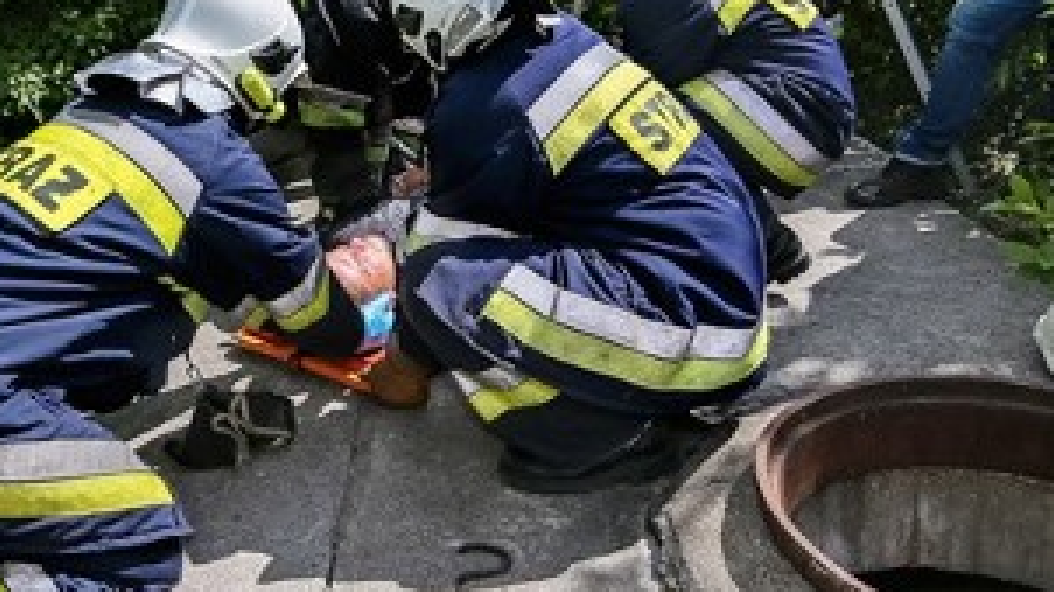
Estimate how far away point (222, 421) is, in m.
3.261
